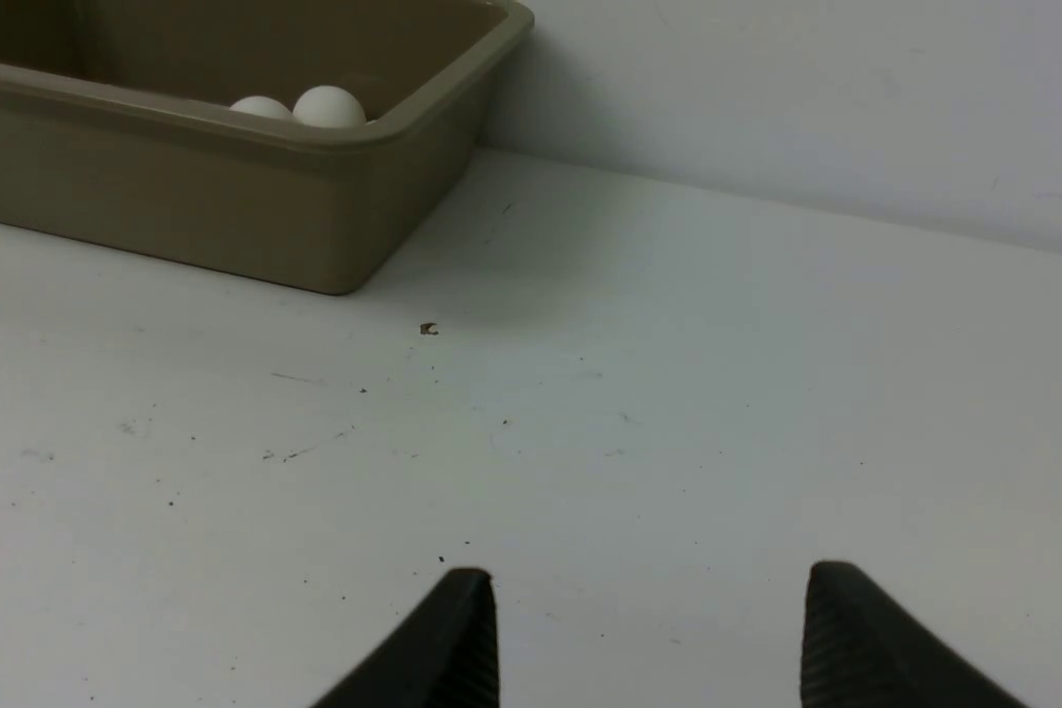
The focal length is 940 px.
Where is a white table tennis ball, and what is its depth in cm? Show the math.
Position in the image: (328, 107)
Edges: (295, 106), (361, 106)
Apparent size = 361 - 295 = 66 px
Real size ≈ 3.5 cm
Depth = focal length * real size / apparent size = 940 * 3.5 / 66 = 49.8 cm
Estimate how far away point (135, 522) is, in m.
0.319
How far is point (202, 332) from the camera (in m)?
0.408
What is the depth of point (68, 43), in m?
0.553
